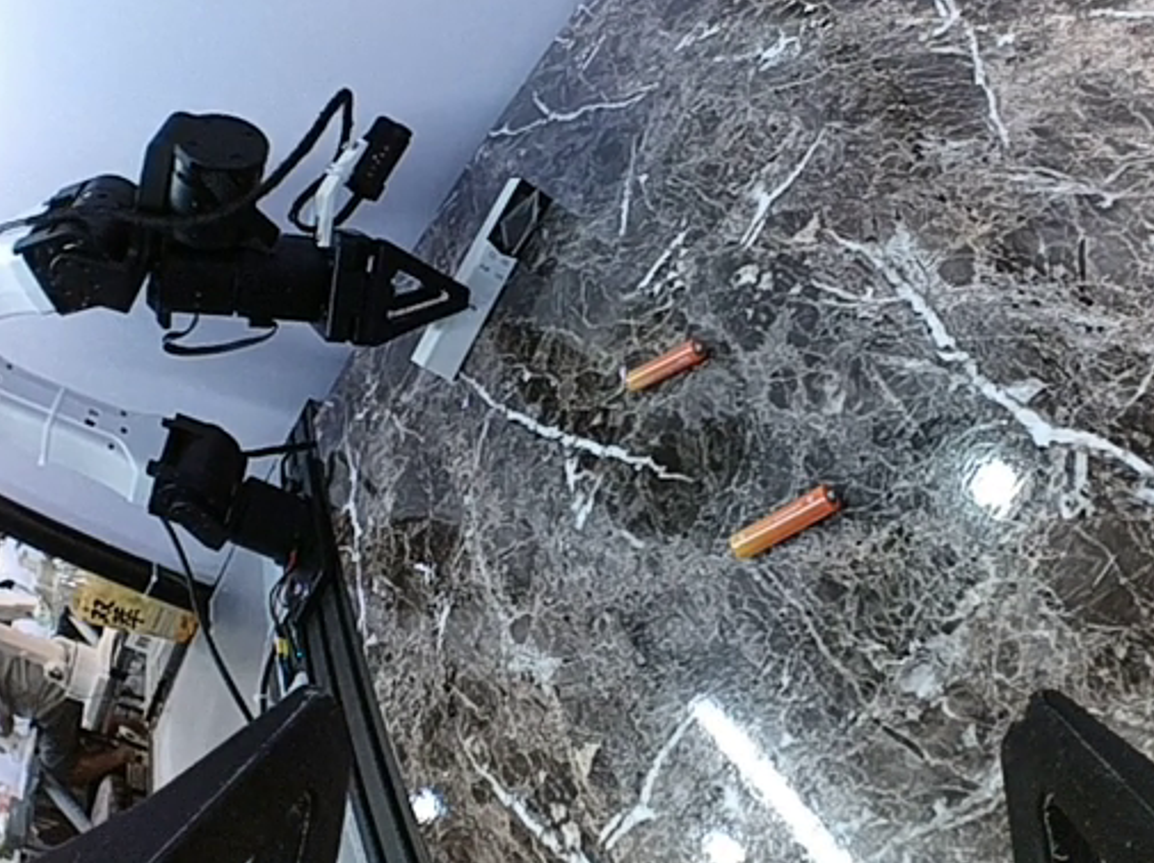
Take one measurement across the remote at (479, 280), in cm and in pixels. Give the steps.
Physical size ≈ 15.6 cm
Edges: (431, 370), (532, 186)
Size in pixels = √((532 − 431)² + (370 − 186)²) = 210 px
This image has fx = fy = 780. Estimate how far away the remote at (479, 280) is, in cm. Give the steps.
Depth = focal length × physical size / size in pixels = 780 × 15.6 / 210 = 57.9 cm
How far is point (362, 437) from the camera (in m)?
0.63
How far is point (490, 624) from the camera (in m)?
0.38
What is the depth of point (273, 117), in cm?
68.9
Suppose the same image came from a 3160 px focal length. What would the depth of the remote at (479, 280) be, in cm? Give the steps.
Depth = focal length × physical size / size in pixels = 3160 × 15.6 / 210 = 234.7 cm
